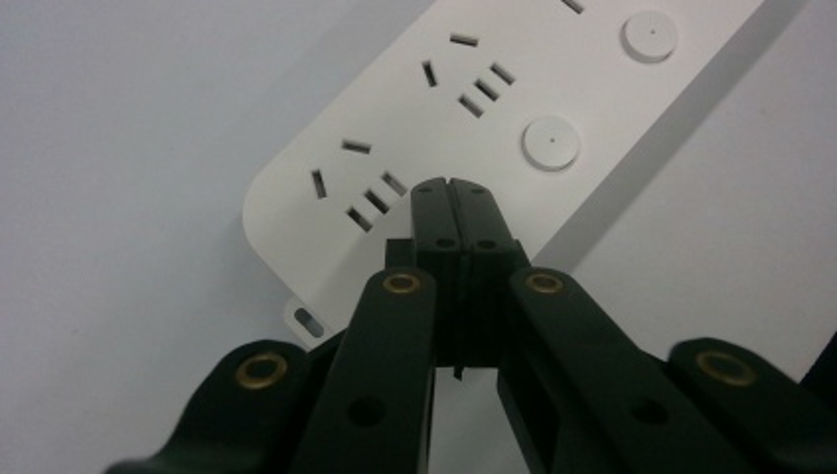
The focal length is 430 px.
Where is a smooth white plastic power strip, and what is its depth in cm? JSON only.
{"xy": [516, 93], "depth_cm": 11.5}
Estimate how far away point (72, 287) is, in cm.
13.8
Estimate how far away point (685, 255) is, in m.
0.137
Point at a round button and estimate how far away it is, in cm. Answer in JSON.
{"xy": [549, 135], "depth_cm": 11.2}
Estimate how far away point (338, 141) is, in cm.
11.4
